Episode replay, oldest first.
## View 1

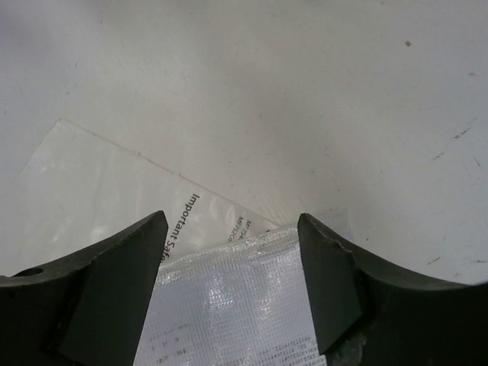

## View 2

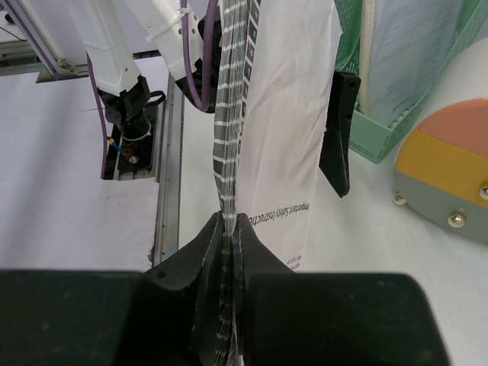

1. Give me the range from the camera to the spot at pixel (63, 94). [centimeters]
77.3 centimetres
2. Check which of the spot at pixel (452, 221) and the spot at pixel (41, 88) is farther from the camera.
the spot at pixel (41, 88)
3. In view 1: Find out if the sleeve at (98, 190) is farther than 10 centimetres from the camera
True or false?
true
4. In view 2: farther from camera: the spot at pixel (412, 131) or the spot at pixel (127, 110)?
the spot at pixel (127, 110)
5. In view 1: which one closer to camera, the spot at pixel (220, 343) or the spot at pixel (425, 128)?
the spot at pixel (220, 343)
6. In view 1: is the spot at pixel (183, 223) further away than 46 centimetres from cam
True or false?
false
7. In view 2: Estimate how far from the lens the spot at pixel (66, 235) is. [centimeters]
53.1 centimetres
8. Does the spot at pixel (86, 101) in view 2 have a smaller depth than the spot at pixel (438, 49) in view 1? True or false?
false
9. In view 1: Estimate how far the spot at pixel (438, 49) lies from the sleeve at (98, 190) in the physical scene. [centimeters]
38.3 centimetres
